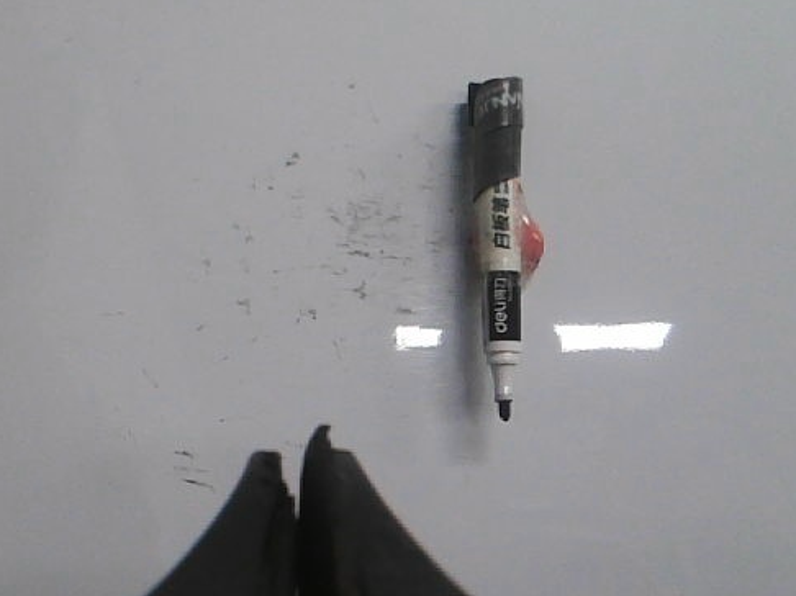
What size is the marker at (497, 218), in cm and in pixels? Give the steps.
True size ≈ 13.8 cm
Edge pixels: (494, 79), (503, 420)
Size in the image = sqrt((503 - 494)^2 + (420 - 79)^2) = 341 px
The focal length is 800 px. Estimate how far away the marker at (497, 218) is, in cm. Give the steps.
Depth = focal length * true size / size in the image = 800 * 13.8 / 341 = 32.4 cm
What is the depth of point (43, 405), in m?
0.363
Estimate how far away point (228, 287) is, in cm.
35.1
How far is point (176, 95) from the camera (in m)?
0.358
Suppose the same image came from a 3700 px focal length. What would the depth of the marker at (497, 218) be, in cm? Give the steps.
Depth = focal length * true size / size in the image = 3700 * 13.8 / 341 = 149.7 cm
